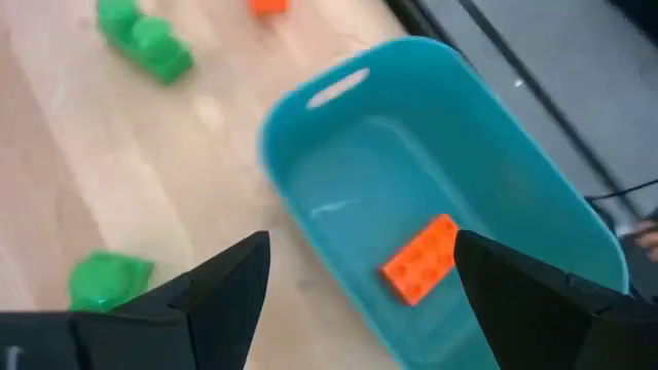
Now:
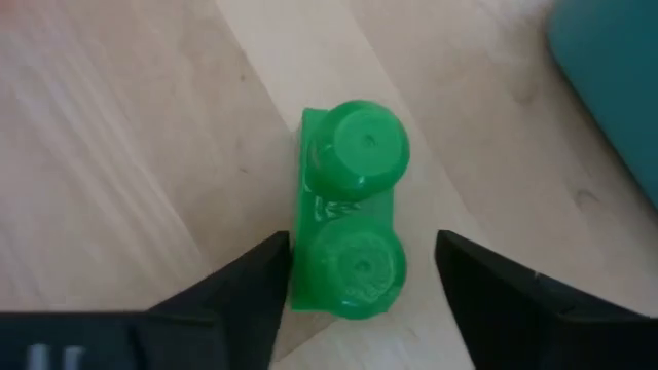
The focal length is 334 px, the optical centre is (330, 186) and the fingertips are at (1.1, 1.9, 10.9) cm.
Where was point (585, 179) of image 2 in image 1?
[307, 273]
